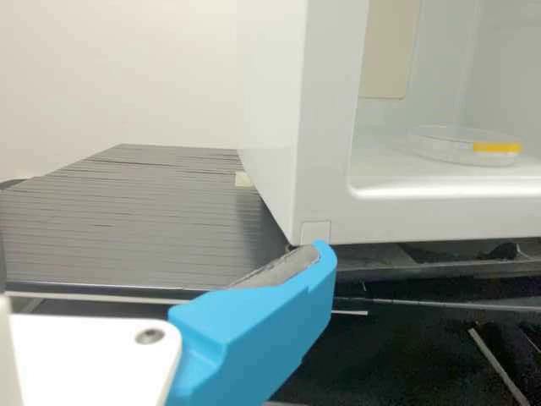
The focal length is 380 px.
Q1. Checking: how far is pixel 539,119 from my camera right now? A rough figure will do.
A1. ~36 centimeters

